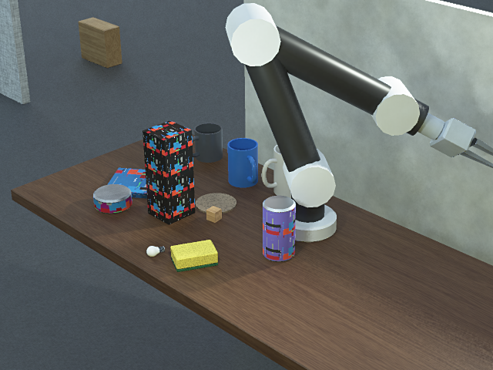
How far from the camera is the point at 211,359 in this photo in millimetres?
2933

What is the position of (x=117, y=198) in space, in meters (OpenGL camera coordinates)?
(-0.285, -0.030, -2.087)

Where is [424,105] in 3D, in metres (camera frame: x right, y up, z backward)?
(0.373, 0.166, -1.985)

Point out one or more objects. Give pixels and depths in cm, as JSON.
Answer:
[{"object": "block", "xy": [213, 214], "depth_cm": 204.9}]

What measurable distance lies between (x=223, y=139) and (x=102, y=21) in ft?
4.342

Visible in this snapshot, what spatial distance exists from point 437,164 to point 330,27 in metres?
0.437

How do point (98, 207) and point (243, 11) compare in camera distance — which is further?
point (98, 207)

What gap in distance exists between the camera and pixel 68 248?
11.585 feet

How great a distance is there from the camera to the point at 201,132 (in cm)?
234.9

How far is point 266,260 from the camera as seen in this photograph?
1.917 meters

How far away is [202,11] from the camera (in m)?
6.158

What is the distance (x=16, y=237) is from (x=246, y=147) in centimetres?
166.3

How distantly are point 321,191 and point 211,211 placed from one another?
26.2 centimetres

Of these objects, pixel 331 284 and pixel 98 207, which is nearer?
pixel 331 284

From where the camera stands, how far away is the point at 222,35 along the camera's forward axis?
5.723 metres

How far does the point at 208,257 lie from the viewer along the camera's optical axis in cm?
188.7

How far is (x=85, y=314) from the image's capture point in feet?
10.354

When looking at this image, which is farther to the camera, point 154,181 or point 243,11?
point 154,181
